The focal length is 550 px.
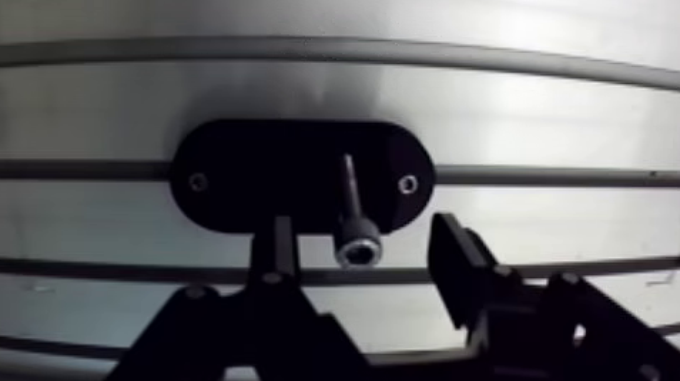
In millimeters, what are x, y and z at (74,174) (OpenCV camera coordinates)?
(-112, -6, 212)

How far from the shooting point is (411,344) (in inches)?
10.41

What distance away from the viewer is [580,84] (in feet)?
0.715

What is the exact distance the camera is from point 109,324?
24.1cm

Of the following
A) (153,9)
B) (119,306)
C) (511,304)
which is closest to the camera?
(511,304)

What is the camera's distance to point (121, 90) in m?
0.197

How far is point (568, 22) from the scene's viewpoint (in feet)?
0.675

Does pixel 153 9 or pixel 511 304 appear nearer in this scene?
pixel 511 304

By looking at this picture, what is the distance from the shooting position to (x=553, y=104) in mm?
220

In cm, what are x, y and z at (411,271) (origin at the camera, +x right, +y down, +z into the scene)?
(3.3, 3.7, 25.1)

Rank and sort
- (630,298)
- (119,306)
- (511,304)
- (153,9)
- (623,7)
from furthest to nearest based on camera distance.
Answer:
(630,298) > (119,306) > (623,7) > (153,9) > (511,304)

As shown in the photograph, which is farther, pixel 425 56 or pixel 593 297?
pixel 425 56

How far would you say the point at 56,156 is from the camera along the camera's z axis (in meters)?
0.203

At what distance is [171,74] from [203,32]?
0.021 metres

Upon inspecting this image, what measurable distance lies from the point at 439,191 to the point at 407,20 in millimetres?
74

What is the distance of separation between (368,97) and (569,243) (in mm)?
126

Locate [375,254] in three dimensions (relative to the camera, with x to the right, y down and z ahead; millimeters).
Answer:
(11, 20, 173)

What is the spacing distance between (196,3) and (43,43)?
0.216 ft

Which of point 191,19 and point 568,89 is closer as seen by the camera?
point 191,19

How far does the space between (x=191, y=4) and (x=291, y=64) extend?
0.044 metres

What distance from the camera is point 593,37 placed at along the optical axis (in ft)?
0.687

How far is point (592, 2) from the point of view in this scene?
20.3 cm

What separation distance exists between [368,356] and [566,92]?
15.6 cm
